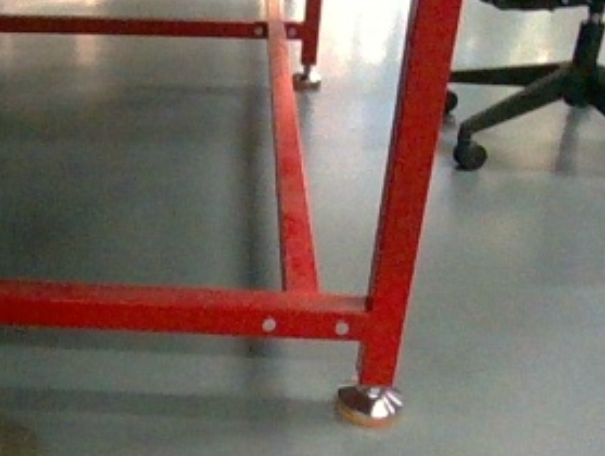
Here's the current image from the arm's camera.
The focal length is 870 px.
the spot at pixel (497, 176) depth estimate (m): 1.83
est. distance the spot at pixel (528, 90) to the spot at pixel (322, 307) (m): 1.08
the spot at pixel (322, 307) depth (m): 1.01
